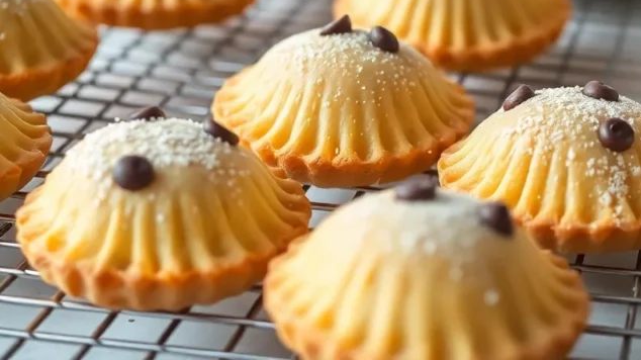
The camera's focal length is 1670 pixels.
A string stretched from the baked pastry crust at x=422, y=287 to the golden brown cookie at x=159, y=216 would measure 77 mm.
The span of the golden brown cookie at x=159, y=216 along its longest direction is 76 mm.
The true length of the baked pastry crust at x=422, y=287, not its pixel size, is 78 mm.
